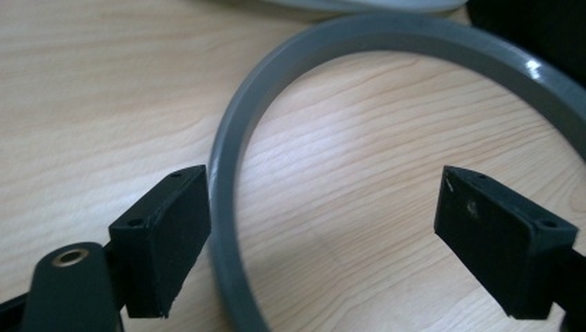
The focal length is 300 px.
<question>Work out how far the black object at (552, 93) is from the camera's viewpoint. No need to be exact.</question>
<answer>Its depth is about 0.20 m.</answer>
